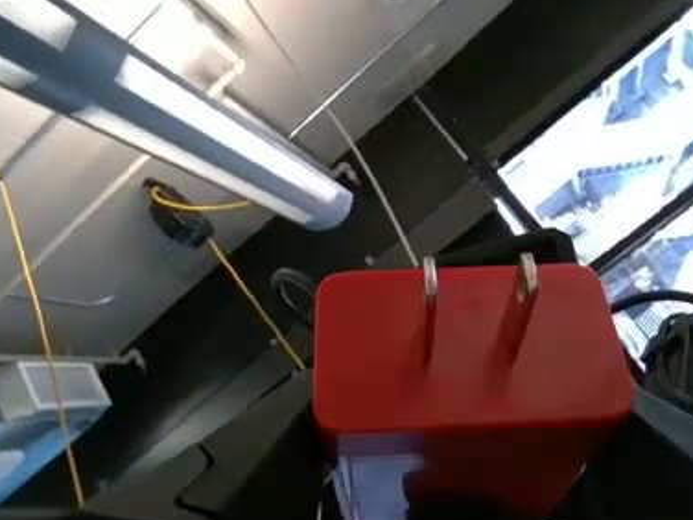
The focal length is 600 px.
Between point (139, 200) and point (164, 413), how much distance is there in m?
1.39

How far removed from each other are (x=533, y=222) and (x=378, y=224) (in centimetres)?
87.9

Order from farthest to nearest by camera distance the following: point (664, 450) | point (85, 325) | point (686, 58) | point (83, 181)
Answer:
point (85, 325) → point (686, 58) → point (83, 181) → point (664, 450)

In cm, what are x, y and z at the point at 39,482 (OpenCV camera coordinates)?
(-193.0, 140.7, 385.3)

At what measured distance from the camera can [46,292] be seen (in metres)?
3.16

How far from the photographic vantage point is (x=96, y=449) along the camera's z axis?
12.527 ft

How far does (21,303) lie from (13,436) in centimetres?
74.2

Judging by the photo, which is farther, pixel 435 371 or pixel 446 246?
pixel 446 246

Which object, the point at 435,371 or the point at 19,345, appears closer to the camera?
the point at 435,371

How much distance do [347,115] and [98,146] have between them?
1.30m

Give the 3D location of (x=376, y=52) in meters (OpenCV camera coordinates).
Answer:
(0.165, -1.069, 3.143)

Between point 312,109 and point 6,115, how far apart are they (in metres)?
1.40

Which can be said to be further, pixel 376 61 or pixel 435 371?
pixel 376 61

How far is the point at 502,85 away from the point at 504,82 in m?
0.02

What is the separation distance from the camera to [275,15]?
103.49 inches

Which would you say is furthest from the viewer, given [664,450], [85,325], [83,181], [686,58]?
[85,325]

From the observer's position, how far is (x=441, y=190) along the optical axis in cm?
340.3

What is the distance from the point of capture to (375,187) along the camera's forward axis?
348.2 cm

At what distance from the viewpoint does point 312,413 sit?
0.283ft

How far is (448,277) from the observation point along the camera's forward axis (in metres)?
0.10

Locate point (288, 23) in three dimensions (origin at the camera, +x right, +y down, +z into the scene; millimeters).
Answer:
(-246, -1033, 2698)

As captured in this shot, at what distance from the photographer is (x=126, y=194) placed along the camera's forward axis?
9.794 feet

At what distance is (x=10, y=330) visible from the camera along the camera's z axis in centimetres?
321.6
